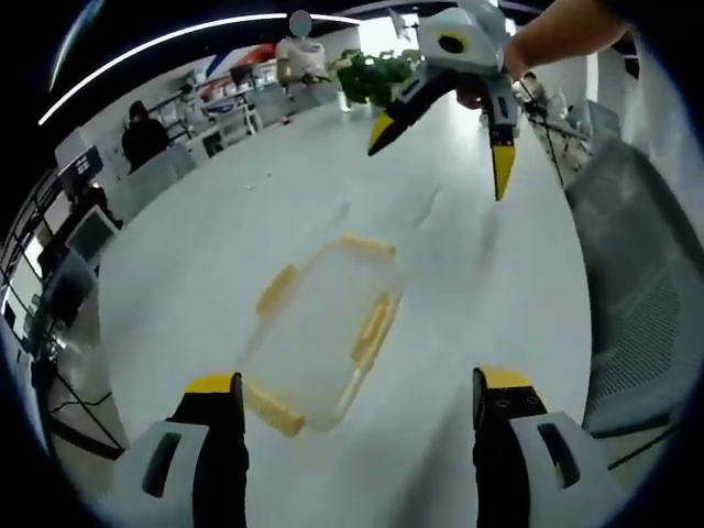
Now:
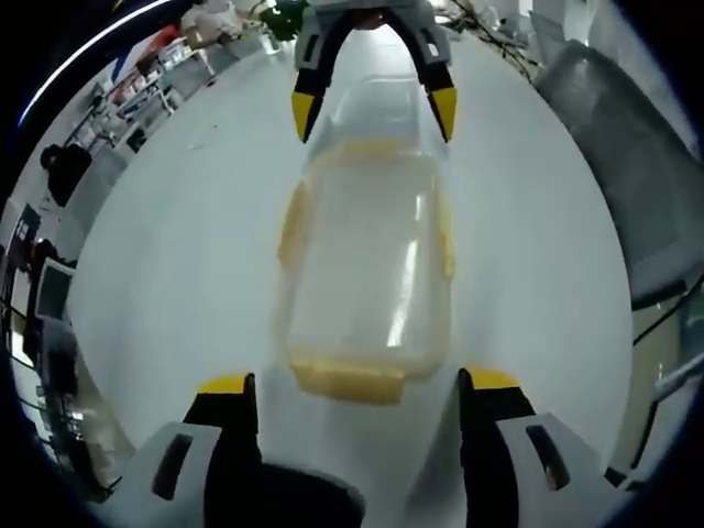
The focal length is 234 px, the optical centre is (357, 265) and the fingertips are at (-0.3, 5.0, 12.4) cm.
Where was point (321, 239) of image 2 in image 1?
[297, 306]
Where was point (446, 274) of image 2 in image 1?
[360, 364]
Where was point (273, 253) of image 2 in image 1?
[253, 305]
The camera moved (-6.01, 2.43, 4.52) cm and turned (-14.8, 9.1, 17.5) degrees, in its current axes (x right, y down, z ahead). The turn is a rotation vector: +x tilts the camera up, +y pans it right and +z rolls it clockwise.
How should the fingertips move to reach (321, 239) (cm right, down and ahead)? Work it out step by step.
In image 1: (297, 306)
Lens distortion: small
With the camera's turn undone = (297, 306) rotated by (14.8, -9.1, -17.5) degrees = (264, 269)
Disparity in x = 264 - 321 = -57 px
Pixels from centre = 264 - 357 = -93 px
Depth = (focal length * move right - pixels from centre * move ahead) / disparity = (234 * (-6.01) - (-93) * 4.52) / (-57) = (-1406.34 - (-420.36)) / (-57) = -985.98 / (-57) = 17.3 cm
Right of the camera = (x - centre x) * depth / focal length = (321 - 357) * 17.3 / 234 = -2.7 cm
Down from the camera = (y - centre y) * depth / focal length = (239 - 265) * 17.3 / 234 = -1.9 cm
Offset = (right, down, depth) - fingertips = (-2.7, -1.9, 17.3) - (-0.3, 5.0, 12.4) = (-2.4, -6.9, 4.9) cm
Is that point where the fingertips would close? no
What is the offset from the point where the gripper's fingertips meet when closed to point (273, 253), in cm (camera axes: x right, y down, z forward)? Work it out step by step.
In image 1: (253, 305)
Lens distortion: too large to triangulate
Depth by eye ≈ 17.2 cm
Right of the camera ≈ -6.5 cm
Down from the camera ≈ -0.9 cm
Offset = (right, down, depth) - fingertips = (-6.5, -0.9, 17.2) - (-0.3, 5.0, 12.4) = (-6.2, -5.9, 4.8) cm
Is that point where the fingertips would close? no
